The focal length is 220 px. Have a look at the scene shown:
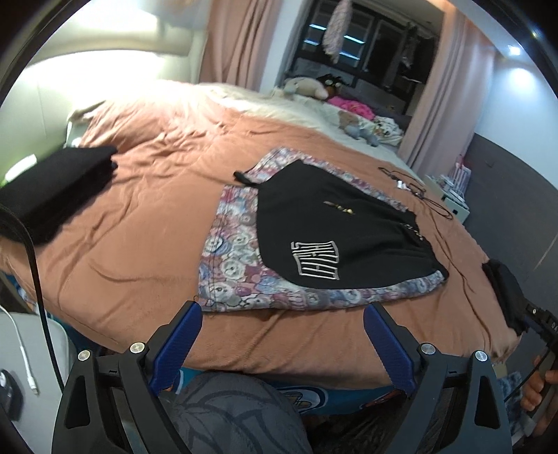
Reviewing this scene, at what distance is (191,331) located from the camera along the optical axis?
0.094 metres

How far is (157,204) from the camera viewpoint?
34.2cm

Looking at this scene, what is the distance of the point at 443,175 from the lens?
137.2 centimetres

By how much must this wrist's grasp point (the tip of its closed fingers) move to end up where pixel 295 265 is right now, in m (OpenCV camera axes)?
(0.022, -0.005, 0.162)

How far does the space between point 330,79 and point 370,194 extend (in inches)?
80.23

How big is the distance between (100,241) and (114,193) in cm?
13.9

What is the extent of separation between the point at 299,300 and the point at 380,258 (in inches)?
7.80

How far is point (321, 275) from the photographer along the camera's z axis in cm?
29.0

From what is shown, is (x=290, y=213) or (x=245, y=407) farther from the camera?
(x=290, y=213)

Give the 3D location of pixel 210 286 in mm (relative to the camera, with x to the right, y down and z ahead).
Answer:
(-80, 50, 235)

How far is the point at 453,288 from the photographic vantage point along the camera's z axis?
15.18 inches

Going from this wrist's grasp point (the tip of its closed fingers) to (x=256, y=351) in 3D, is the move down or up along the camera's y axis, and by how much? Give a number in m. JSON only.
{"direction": "down", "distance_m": 0.080}

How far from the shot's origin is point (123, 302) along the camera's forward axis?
0.194m

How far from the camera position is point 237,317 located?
0.228 meters

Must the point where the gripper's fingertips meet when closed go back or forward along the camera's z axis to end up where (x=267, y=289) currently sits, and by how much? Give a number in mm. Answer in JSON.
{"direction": "forward", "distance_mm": 119}

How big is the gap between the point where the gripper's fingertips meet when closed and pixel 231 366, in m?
0.121

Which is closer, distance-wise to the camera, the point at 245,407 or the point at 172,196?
the point at 245,407

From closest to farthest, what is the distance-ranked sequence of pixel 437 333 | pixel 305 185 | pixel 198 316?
pixel 198 316 → pixel 437 333 → pixel 305 185

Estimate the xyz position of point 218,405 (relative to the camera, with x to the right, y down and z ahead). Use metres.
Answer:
(-0.058, 0.154, 0.155)

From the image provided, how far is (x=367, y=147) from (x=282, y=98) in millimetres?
672

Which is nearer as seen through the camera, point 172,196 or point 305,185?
point 172,196

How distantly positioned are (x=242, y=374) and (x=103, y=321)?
0.171 metres

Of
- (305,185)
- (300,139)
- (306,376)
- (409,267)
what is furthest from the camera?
(300,139)

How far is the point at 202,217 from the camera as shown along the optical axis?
1.138ft

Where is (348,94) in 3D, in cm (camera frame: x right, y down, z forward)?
(61.0, -132.7, 152.0)

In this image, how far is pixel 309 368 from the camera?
0.205 meters

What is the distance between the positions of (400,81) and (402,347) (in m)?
3.015
